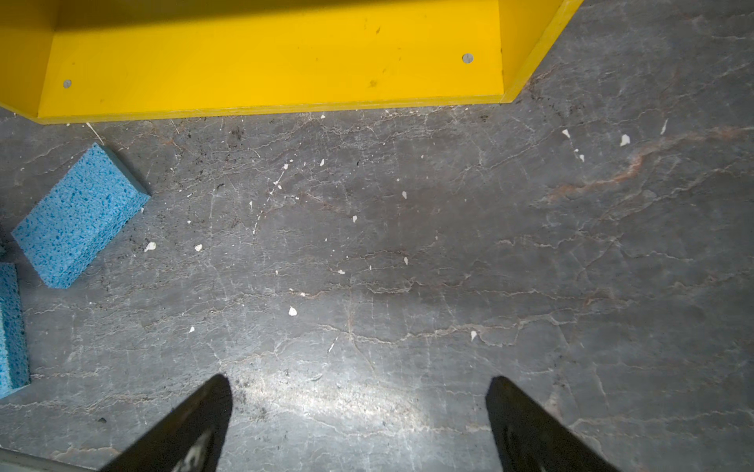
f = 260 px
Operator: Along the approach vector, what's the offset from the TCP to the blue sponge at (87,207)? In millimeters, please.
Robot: 180 millimeters ahead.
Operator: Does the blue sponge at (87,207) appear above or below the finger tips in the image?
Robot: In the image, the blue sponge at (87,207) is above the finger tips.
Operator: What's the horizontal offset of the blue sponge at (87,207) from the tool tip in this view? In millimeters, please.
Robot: Looks like 273 millimeters to the left.
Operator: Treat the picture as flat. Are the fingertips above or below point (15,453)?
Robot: In the picture, the fingertips are above point (15,453).
